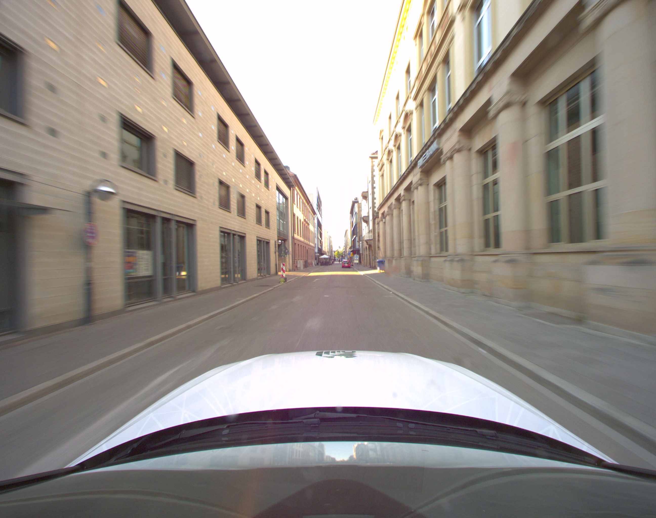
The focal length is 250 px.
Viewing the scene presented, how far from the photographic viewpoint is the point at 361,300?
9211 millimetres

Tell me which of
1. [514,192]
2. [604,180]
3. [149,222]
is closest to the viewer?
[604,180]

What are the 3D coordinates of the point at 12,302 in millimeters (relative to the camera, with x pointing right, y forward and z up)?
(-6534, 5005, -913)

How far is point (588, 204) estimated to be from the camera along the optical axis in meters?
5.36

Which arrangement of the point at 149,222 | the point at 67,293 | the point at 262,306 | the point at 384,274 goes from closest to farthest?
1. the point at 67,293
2. the point at 262,306
3. the point at 149,222
4. the point at 384,274

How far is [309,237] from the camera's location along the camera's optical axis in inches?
2103

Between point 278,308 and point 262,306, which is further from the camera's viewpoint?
point 262,306

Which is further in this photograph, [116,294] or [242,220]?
[242,220]

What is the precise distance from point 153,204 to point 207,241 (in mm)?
3663

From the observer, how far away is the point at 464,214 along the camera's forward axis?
31.8 ft

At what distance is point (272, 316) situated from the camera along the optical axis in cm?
704

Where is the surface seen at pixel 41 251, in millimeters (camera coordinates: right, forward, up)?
(-6306, 5314, 138)

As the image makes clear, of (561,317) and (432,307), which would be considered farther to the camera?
(432,307)

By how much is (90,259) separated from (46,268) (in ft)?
3.20

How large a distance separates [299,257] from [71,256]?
1336 inches

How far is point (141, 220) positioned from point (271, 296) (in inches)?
238

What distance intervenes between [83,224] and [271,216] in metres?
17.9

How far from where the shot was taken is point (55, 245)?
5596 mm

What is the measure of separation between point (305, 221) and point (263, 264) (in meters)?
27.9

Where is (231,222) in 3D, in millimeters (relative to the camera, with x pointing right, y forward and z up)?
(-6125, 14854, 2066)

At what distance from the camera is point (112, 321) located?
6592 mm

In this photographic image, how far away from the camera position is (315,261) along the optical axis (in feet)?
211

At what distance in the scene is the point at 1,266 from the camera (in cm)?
487
